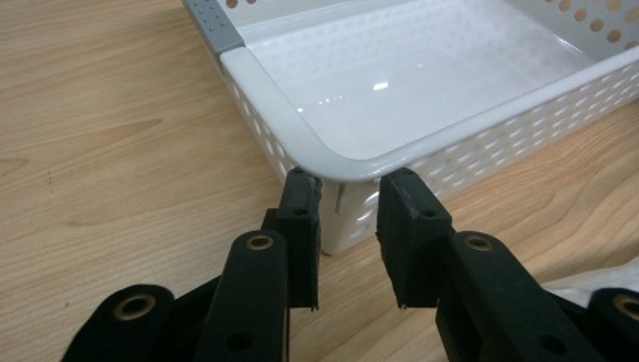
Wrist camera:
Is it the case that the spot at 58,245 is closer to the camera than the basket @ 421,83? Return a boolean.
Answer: true
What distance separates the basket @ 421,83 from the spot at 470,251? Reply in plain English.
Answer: The distance is about 188 millimeters.
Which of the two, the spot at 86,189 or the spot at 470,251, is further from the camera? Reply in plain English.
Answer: The spot at 86,189 is further away.
